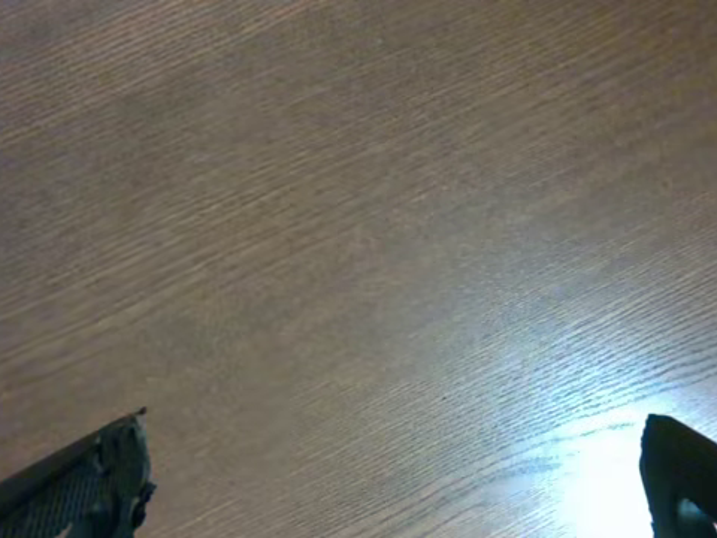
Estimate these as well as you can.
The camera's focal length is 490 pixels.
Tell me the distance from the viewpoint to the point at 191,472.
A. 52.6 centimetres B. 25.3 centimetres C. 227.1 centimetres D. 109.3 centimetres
B
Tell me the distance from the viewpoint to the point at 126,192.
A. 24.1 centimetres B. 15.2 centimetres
A
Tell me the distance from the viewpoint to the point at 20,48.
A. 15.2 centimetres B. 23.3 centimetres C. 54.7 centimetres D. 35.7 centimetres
B
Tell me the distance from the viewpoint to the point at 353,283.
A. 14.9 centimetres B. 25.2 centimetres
B
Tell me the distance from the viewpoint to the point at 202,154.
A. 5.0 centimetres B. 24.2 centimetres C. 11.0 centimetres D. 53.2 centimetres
B
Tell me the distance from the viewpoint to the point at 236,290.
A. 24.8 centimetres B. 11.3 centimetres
A
